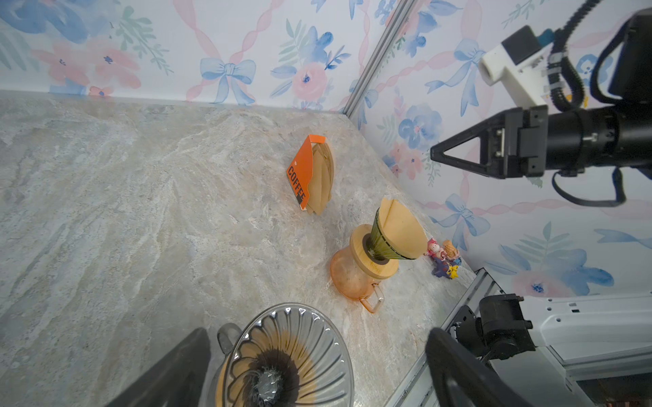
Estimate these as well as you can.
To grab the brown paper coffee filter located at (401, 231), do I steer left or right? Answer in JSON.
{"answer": "right"}
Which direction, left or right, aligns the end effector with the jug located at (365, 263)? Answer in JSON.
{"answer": "right"}
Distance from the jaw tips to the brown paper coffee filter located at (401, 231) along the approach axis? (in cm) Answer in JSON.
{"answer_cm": 28.3}
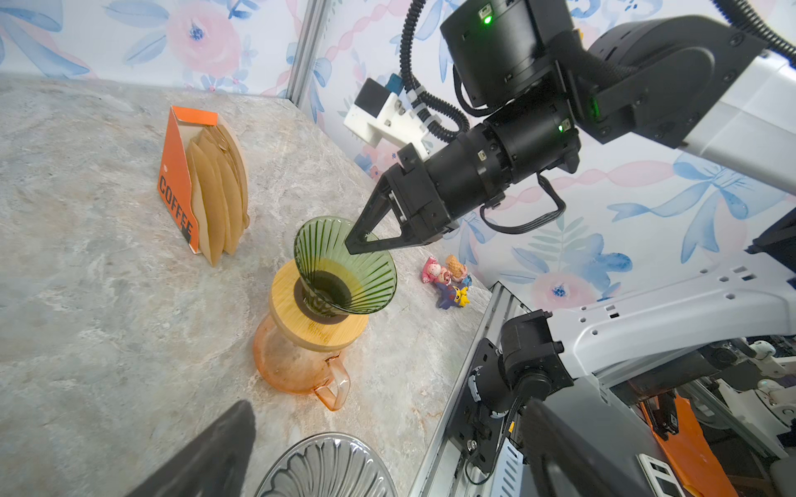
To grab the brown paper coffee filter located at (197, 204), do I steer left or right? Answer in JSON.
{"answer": "left"}
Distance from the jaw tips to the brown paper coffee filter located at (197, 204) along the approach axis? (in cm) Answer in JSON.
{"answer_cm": 25.0}
